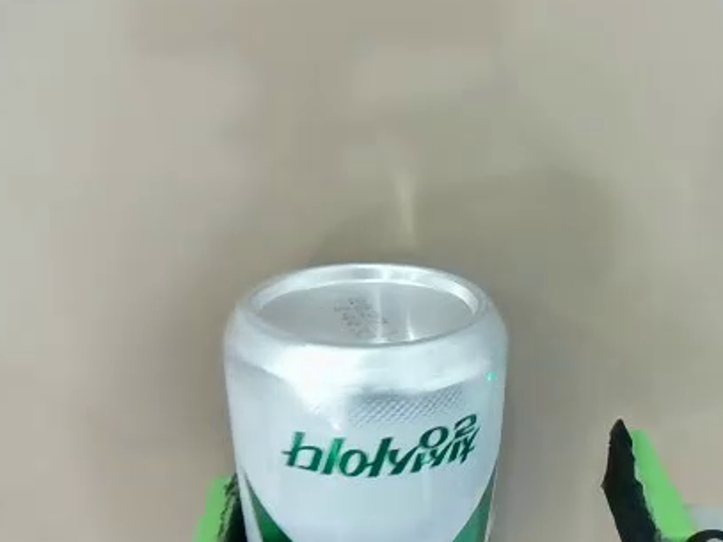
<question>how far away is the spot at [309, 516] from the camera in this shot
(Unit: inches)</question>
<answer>3.9 in</answer>
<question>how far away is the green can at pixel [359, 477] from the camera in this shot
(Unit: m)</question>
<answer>0.095 m</answer>
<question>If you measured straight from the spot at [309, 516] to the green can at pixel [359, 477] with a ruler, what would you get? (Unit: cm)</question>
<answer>1.2 cm</answer>
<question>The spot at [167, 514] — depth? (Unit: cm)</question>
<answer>15.3 cm</answer>
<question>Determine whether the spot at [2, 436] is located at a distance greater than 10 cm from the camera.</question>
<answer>Yes</answer>
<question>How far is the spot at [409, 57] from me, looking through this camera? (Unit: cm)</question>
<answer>12.6 cm</answer>
